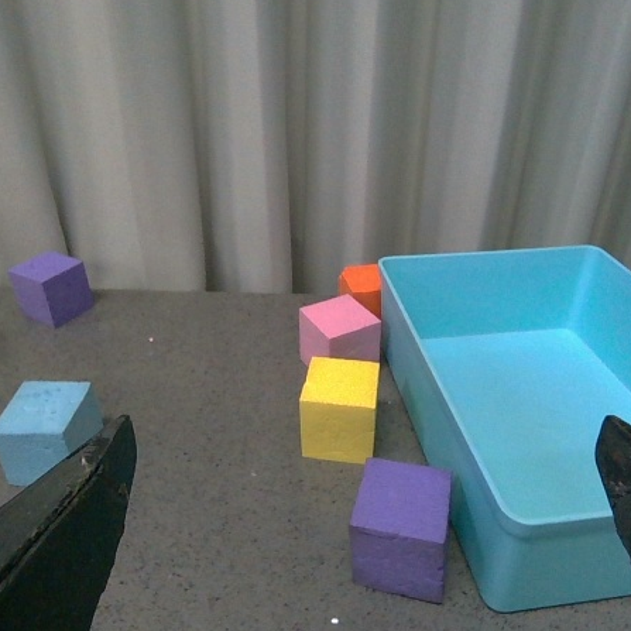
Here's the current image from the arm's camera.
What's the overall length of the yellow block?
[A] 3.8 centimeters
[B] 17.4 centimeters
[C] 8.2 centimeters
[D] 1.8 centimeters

C

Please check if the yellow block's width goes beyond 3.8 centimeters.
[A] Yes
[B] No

A

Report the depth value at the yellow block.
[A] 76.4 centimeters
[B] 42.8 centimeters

B

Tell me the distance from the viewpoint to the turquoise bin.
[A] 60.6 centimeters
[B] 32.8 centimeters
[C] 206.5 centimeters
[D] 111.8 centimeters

A

